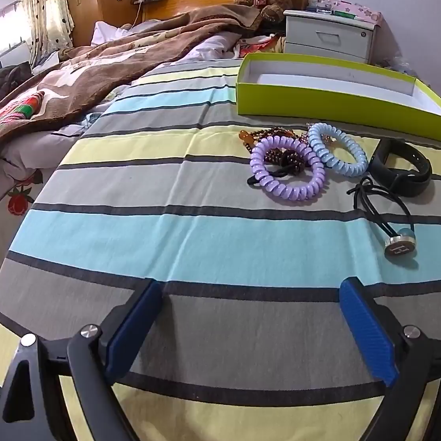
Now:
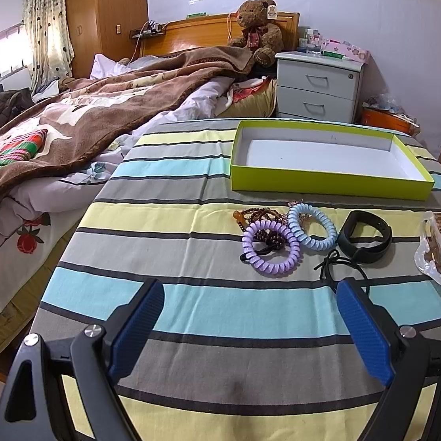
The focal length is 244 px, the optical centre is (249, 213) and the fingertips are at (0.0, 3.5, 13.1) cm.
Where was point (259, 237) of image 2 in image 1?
[272, 158]
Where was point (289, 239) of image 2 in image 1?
[310, 160]
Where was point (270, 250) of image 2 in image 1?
[286, 173]
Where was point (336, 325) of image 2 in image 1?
[380, 270]
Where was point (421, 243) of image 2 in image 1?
out of view
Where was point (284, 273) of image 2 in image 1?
[306, 200]
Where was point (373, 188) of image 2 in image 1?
[401, 120]
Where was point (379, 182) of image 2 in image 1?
[409, 112]
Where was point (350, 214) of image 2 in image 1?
[381, 140]
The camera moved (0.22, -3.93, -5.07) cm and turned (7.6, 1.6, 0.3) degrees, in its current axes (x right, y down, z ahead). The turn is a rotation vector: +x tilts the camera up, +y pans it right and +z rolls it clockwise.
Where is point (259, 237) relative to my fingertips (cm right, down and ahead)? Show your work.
Same point in image 1: (272, 158)
Lens distortion: small
With the camera's turn undone = (272, 158) rotated by (-7.6, -1.6, -0.3) degrees = (265, 191)
Disparity in y = 191 - 237 = -46 px
Pixels from centre = 191 - 213 = -22 px
Depth = (focal length × move down - pixels from centre × move ahead) / disparity = (244 × (-3.93) - (-22) × (-5.07)) / (-46) = (-958.92 - 111.54) / (-46) = -1070.46 / (-46) = 23.3 cm
Right of the camera = (x - centre x) × depth / focal length = (259 - 249) × 23.3 / 244 = 1.0 cm
Down from the camera = (y - centre y) × depth / focal length = (237 - 213) × 23.3 / 244 = 2.3 cm
Offset = (right, down, depth) - fingertips = (1.0, 2.3, 23.3) - (0.0, 3.5, 13.1) = (1.0, -1.2, 10.2) cm
Between the fingers? no
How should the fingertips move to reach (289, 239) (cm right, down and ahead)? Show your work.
Same point in image 1: (310, 160)
Lens distortion: small
With the camera's turn undone = (310, 160) rotated by (-7.6, -1.6, -0.3) degrees = (301, 193)
Disparity in y = 193 - 239 = -46 px
Pixels from centre = 193 - 213 = -20 px
Depth = (focal length × move down - pixels from centre × move ahead) / disparity = (244 × (-3.93) - (-20) × (-5.07)) / (-46) = (-958.92 - 101.4) / (-46) = -1060.32 / (-46) = 23.1 cm
Right of the camera = (x - centre x) × depth / focal length = (289 - 249) × 23.1 / 244 = 3.8 cm
Down from the camera = (y - centre y) × depth / focal length = (239 - 213) × 23.1 / 244 = 2.5 cm
Offset = (right, down, depth) - fingertips = (3.8, 2.5, 23.1) - (0.0, 3.5, 13.1) = (3.8, -1.0, 10.0) cm
Between the fingers? no
